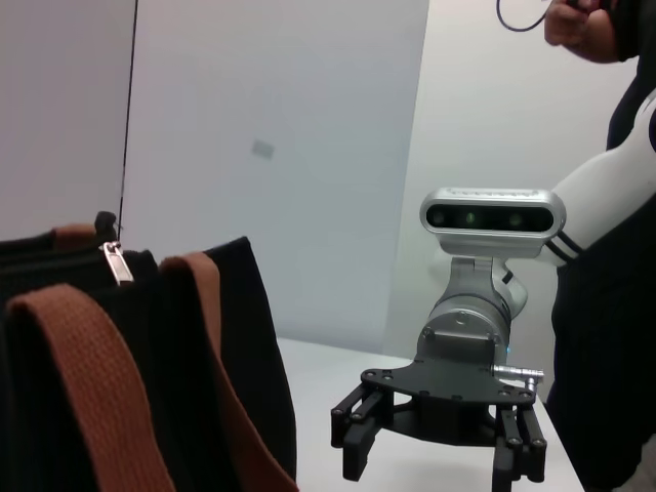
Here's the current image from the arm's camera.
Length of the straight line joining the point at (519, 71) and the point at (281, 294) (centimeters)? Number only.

120

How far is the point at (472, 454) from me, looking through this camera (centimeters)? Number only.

56

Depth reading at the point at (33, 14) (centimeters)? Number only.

63

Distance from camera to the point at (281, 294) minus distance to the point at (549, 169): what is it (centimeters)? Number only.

-91

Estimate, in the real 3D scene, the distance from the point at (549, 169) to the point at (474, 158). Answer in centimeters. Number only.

21

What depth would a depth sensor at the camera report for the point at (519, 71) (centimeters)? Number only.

173

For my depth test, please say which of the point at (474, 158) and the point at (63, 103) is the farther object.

point at (474, 158)

